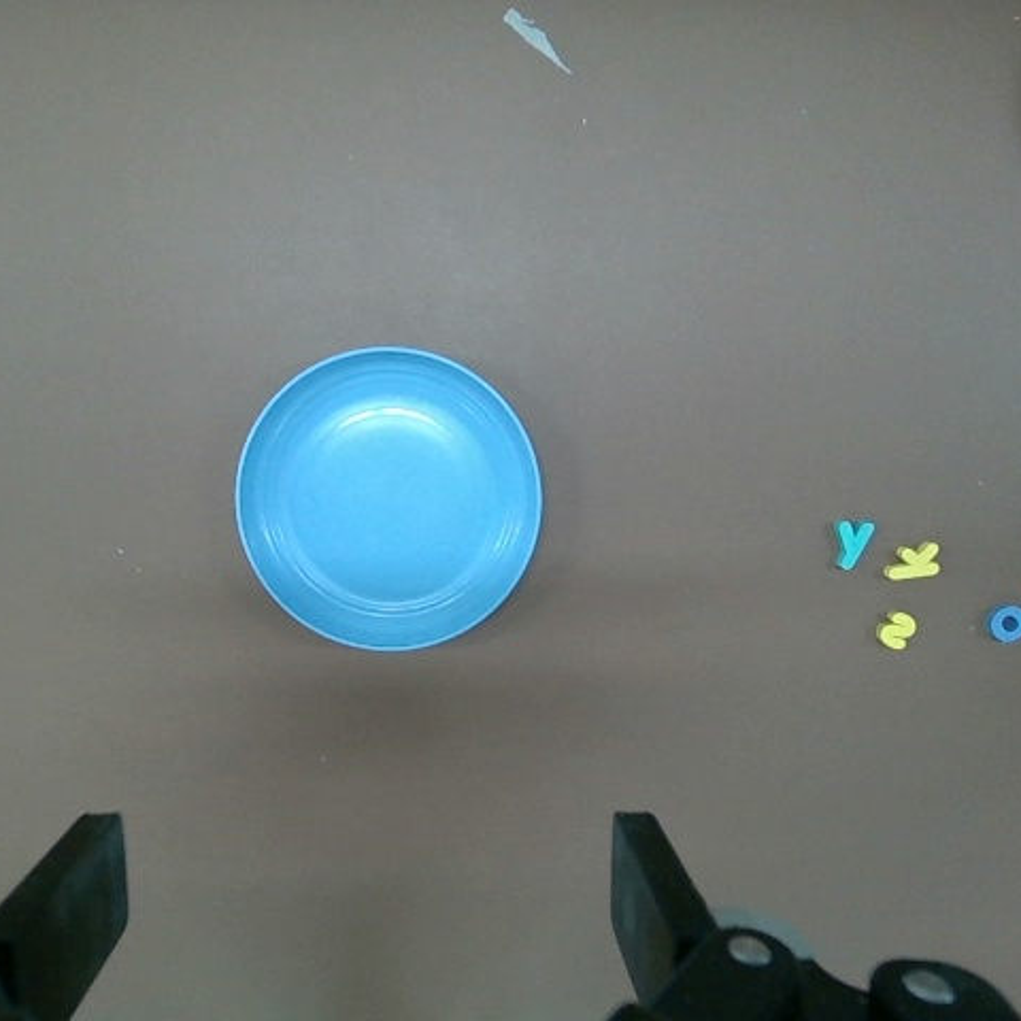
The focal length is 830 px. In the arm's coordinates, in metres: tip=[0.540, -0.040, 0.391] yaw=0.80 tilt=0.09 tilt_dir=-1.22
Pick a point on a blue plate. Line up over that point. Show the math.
Blue plate: pixel (386, 473)
Spot straight below the gripper: (431, 514)
Gap right in the picture ≈ -0.030 m
Gap up in the picture ≈ 0.028 m
Picture right, in the arm's axes = (cos(yaw), sin(yaw)) = (cos(0.80), sin(0.80)) = (0.697, 0.717)
Picture up, in the arm's axes = (-sin(yaw), cos(yaw)) = (-0.717, 0.697)
Move = gap right × picture right + gap up × picture up = -0.030 × (0.697, 0.717) + 0.028 × (-0.717, 0.697) = (-0.041, -0.002) m
Goal = tip + move = (0.540, -0.040) + (-0.041, -0.002) = (0.499, -0.042) m
Length of the move = √((-0.041)² + (-0.002)²) = 0.041 m
Lined up to begin with (within 0.02 m)? 0.041 ≥ 0.02, so no
